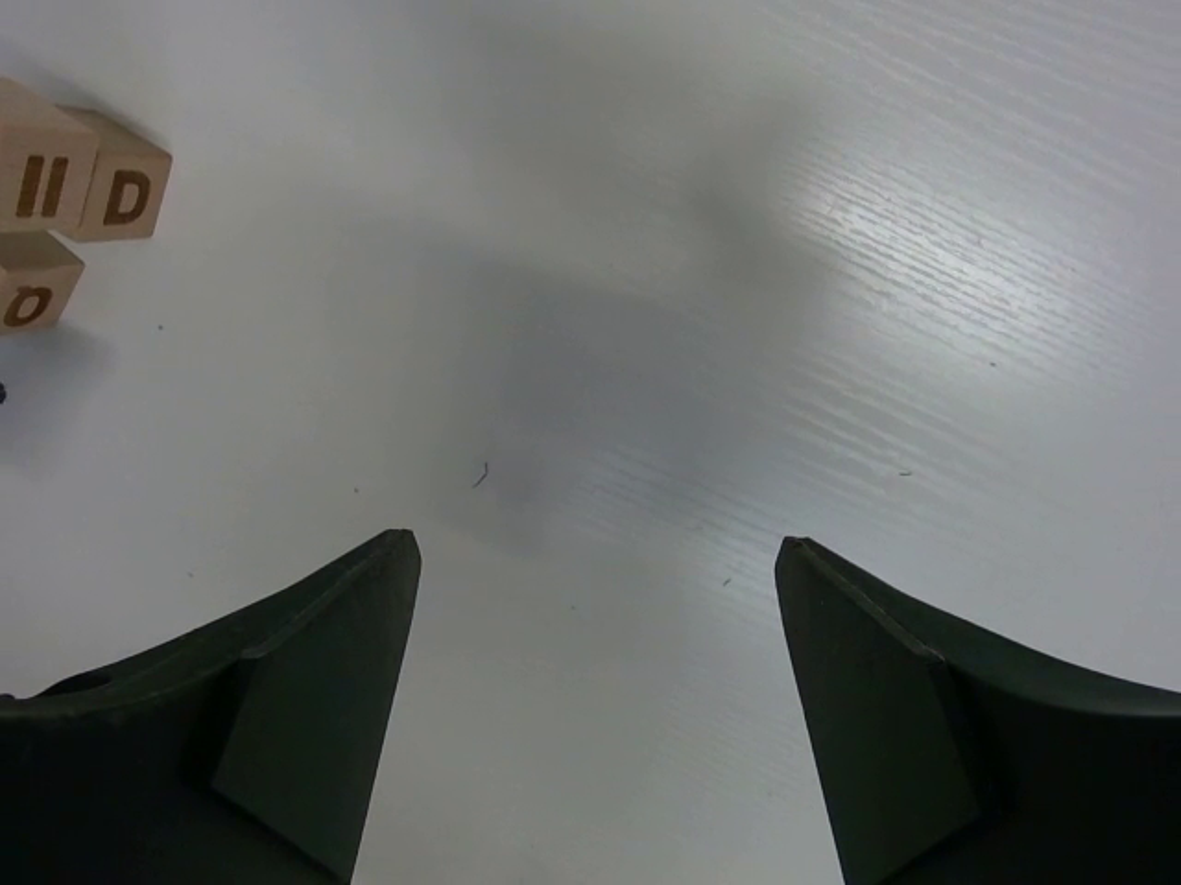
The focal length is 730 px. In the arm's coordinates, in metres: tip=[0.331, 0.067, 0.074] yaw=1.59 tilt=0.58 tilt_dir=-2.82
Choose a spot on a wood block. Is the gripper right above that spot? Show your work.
Wood block: pixel (47, 148)
Where the gripper would land: (646, 434)
Error right in the picture ≈ -0.157 m
Error up in the picture ≈ 0.086 m
Picture right, in the arm's axes = (cos(yaw), sin(yaw)) = (cos(1.59), sin(1.59)) = (-0.019, 1.000)
Picture up, in the arm's axes = (-sin(yaw), cos(yaw)) = (-1.000, -0.019)
Move = error right × picture right + error up × picture up = -0.157 × (-0.019, 1.000) + 0.086 × (-1.000, -0.019) = (-0.083, -0.159) m
Target = tip + move = (0.331, 0.067) + (-0.083, -0.159) = (0.248, -0.092) m
Distance to move = √((-0.083)² + (-0.159)²) = 0.179 m
Lined up (within 0.02 m)? 0.179 ≥ 0.02, so no
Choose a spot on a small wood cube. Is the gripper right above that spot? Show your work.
Small wood cube: pixel (39, 268)
Where the gripper would land: (646, 434)
Error right in the picture ≈ -0.201 m
Error up in the picture ≈ 0.053 m
Picture right, in the arm's axes = (cos(yaw), sin(yaw)) = (cos(1.59), sin(1.59)) = (-0.019, 1.000)
Picture up, in the arm's axes = (-sin(yaw), cos(yaw)) = (-1.000, -0.019)
Move = error right × picture right + error up × picture up = -0.201 × (-0.019, 1.000) + 0.053 × (-1.000, -0.019) = (-0.049, -0.202) m
Target = tip + move = (0.331, 0.067) + (-0.049, -0.202) = (0.282, -0.135) m
Distance to move = √((-0.049)² + (-0.202)²) = 0.208 m
Lined up (within 0.02 m)? 0.208 ≥ 0.02, so no
